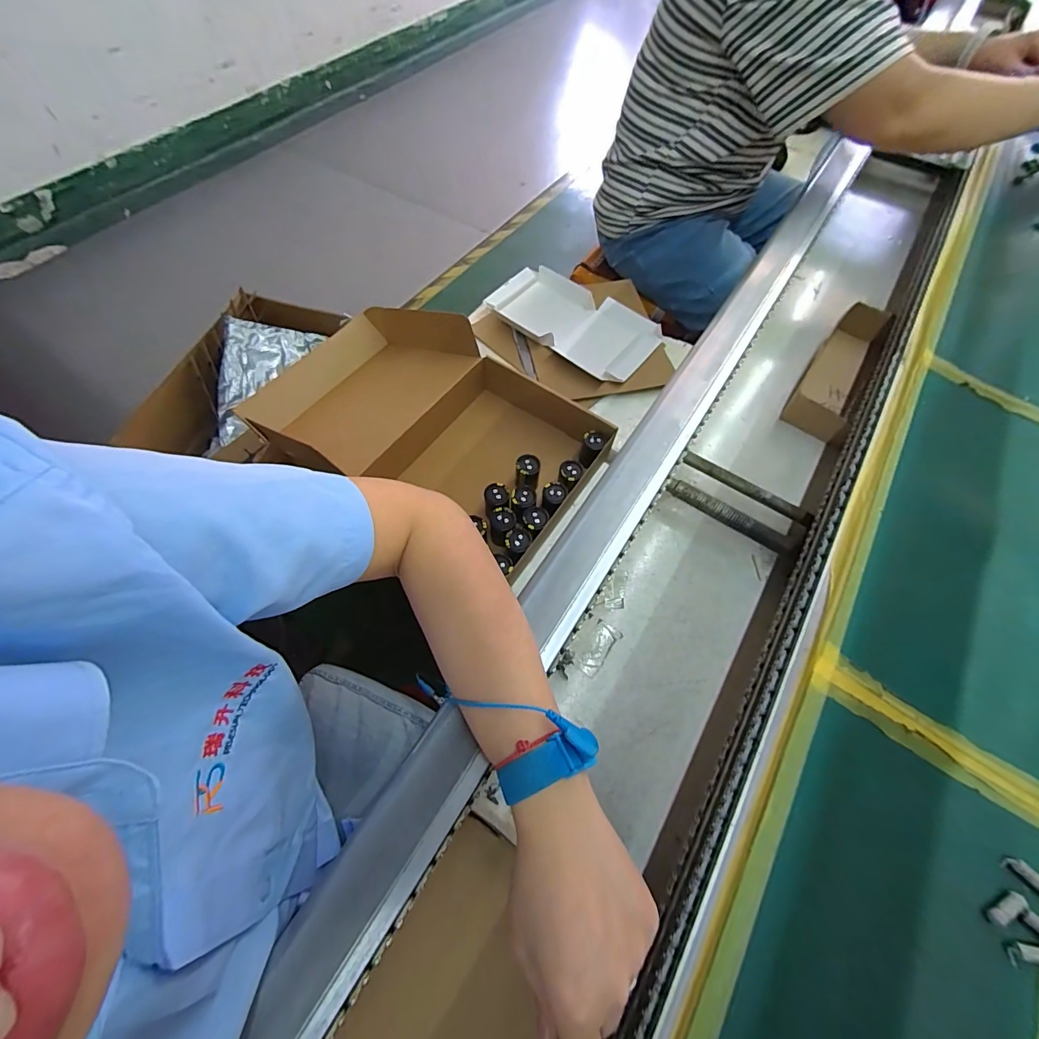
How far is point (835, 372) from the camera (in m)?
0.570
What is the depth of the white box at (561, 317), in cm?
78.8
